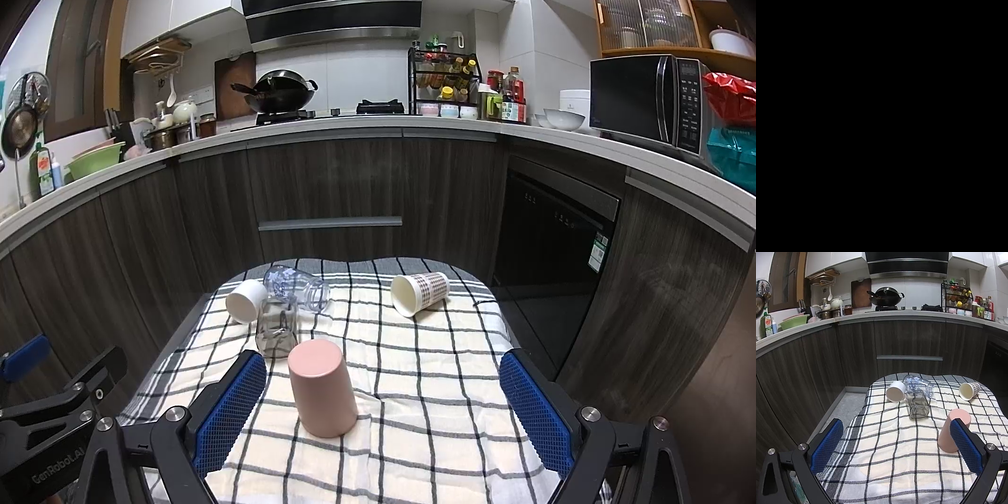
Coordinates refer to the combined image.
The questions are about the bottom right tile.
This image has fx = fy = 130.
What is the distance between the camera and the surface at (x=889, y=271)?
[A] 112.4 cm
[B] 72.7 cm
Answer: A
What is the distance between the camera and the white cup at pixel (x=895, y=391)?
[A] 90.7 cm
[B] 47.8 cm
[C] 326.4 cm
[D] 172.1 cm
Answer: B
What is the distance between the camera and the surface at (x=881, y=314)?
[A] 53.7 cm
[B] 178.6 cm
[C] 98.0 cm
Answer: C
What is the distance between the camera and the surface at (x=827, y=364)?
[A] 107.3 cm
[B] 159.4 cm
Answer: A
What is the distance between the camera and the surface at (x=853, y=398)?
[A] 82.8 cm
[B] 136.5 cm
[C] 224.9 cm
Answer: B
What is the distance between the camera and the surface at (x=794, y=351)?
[A] 67.8 cm
[B] 18.2 cm
[C] 35.1 cm
[D] 9.4 cm
Answer: A
The surface at (x=849, y=391) closer than 86 cm to the lens?
[A] No
[B] Yes
Answer: A
How far back from the lens is the surface at (x=872, y=327)?
[A] 184.2 cm
[B] 106.7 cm
Answer: B
